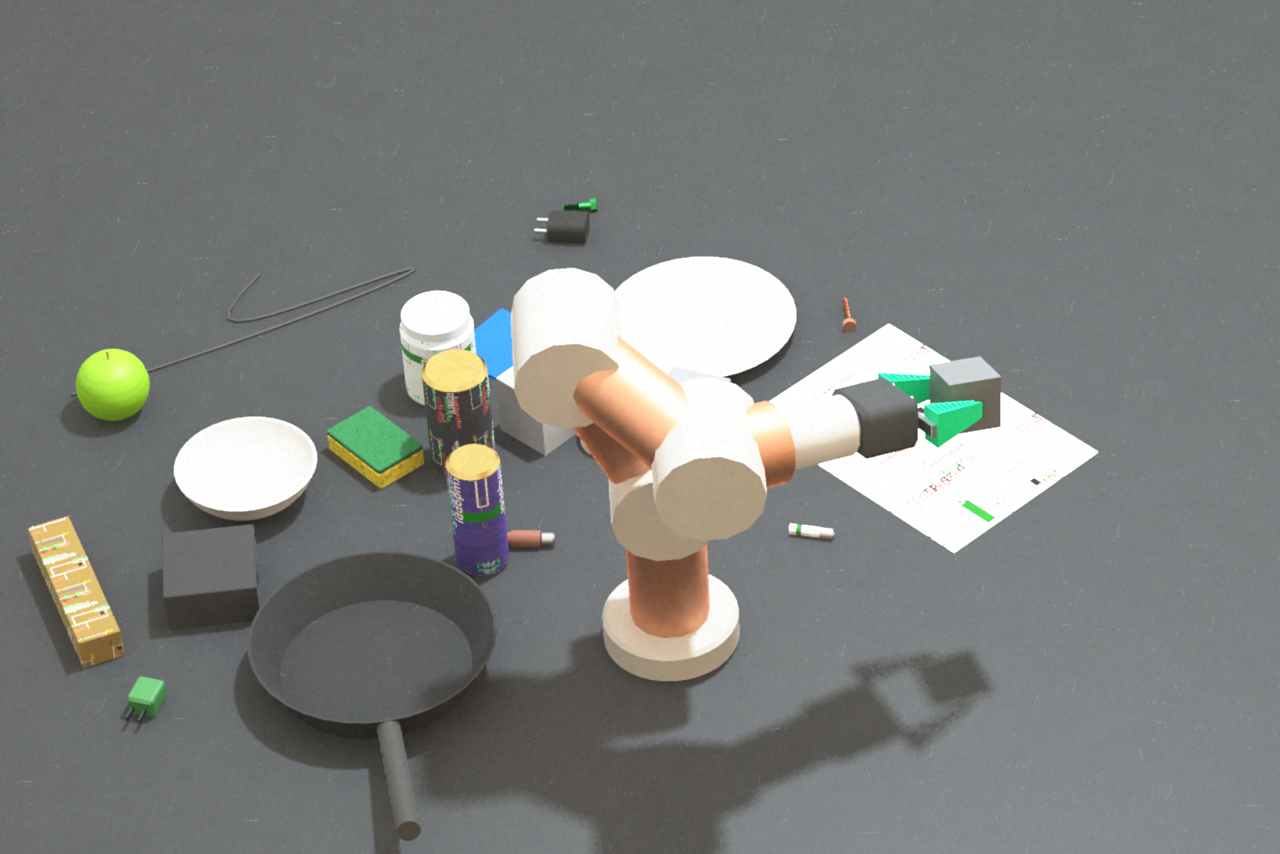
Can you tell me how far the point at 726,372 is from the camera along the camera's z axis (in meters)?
4.303

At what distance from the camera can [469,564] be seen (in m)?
4.099

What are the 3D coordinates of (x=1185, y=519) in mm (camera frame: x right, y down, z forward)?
(541, 92, 4123)

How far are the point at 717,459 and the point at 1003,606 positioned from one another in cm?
48.8

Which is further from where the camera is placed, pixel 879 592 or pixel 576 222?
pixel 576 222

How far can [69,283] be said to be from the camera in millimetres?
4500

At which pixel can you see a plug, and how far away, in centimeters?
(566, 226), 449.4 centimeters

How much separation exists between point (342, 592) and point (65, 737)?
12.20 inches

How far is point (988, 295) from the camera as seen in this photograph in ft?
14.455

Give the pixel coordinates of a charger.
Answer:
(146, 698)

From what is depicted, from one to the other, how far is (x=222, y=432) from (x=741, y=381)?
53.9 centimetres

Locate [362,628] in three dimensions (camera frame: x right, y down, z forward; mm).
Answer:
(-271, 197, 4057)

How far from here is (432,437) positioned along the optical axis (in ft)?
13.789

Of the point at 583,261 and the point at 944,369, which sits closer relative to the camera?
the point at 944,369

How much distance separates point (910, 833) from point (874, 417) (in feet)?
1.268

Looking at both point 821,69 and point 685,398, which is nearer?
point 685,398

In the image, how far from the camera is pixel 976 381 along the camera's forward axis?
3.819m

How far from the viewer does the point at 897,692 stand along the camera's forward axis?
12.985ft

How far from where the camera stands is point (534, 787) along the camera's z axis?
3886 millimetres
